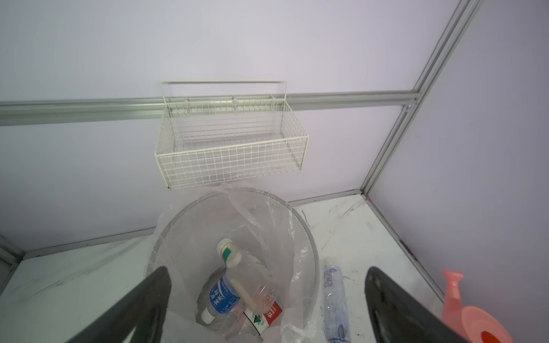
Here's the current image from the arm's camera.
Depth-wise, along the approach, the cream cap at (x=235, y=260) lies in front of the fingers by 23.0 cm.
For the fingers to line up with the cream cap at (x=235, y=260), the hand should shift 7.1 cm left.
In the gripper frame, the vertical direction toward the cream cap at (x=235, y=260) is down.
